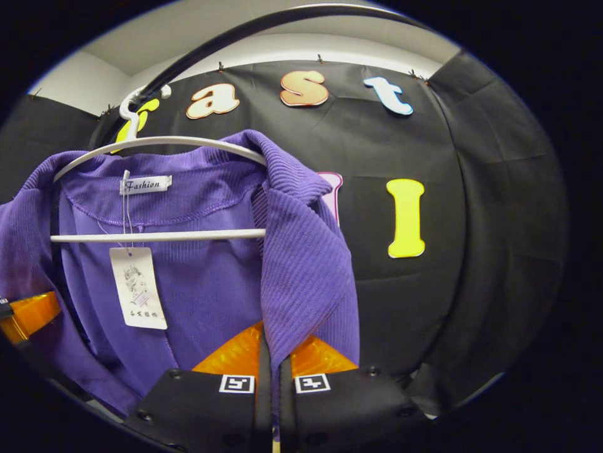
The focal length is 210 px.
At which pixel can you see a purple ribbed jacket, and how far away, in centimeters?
(195,277), 14.9 centimeters

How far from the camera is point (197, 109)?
637 mm

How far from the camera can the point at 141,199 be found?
0.133 meters

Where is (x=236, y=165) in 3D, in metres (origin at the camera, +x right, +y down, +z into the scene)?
(-0.055, -0.061, 0.161)

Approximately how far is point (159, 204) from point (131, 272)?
7.6 cm

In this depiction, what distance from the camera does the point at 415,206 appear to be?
0.623 m

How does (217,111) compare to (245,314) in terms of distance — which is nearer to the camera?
(245,314)

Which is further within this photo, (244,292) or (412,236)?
(412,236)

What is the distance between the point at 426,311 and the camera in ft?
1.985

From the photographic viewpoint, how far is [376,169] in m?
0.635

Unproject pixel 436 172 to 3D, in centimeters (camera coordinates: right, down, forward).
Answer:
(54.7, -24.0, 64.0)

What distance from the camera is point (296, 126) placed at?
0.653 metres

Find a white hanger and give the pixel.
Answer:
(157, 236)

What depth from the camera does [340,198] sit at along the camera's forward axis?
62.1 cm

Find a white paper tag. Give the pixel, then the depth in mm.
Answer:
[138, 287], 127 mm

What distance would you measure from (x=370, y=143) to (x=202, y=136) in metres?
0.631

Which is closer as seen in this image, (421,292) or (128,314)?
(128,314)

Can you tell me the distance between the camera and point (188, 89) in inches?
25.15

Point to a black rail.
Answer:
[220, 38]

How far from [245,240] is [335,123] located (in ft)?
2.280

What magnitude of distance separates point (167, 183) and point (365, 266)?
1.932ft
